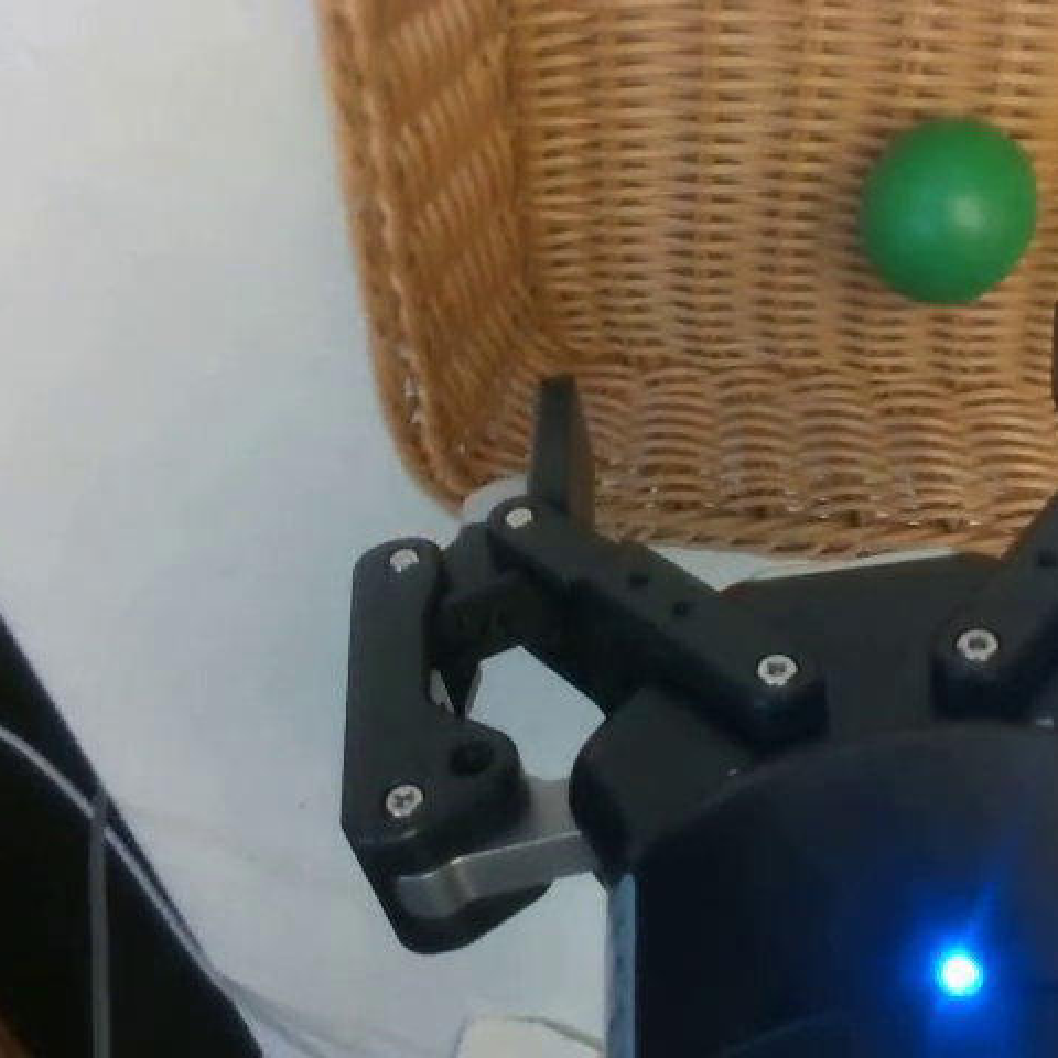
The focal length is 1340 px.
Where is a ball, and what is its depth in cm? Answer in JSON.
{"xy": [948, 208], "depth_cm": 32.6}
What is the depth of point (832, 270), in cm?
37.6
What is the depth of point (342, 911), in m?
0.635
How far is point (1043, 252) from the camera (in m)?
0.364
